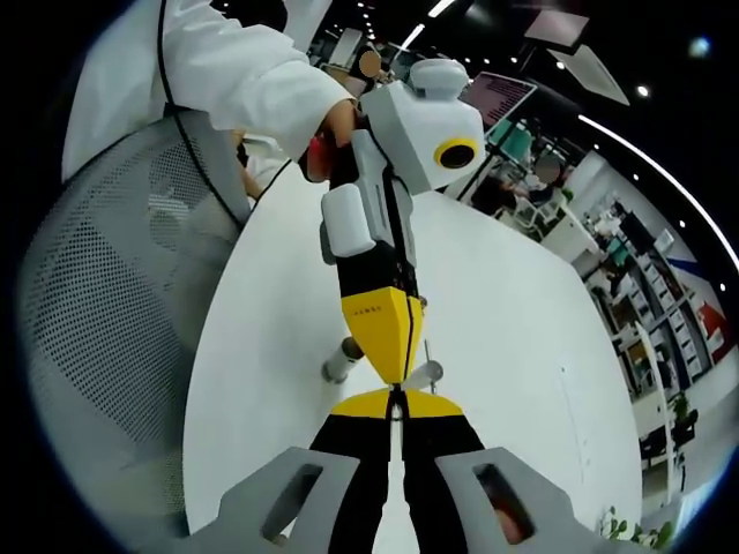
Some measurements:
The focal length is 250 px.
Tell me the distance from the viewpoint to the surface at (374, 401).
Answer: around 3.8 in
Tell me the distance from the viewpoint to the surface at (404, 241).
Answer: around 6.0 in
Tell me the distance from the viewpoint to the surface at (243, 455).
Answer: around 5.4 in
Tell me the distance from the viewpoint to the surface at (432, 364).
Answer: around 7.7 in
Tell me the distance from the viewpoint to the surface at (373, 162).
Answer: around 4.7 in
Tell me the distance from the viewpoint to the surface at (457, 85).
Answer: around 4.2 in
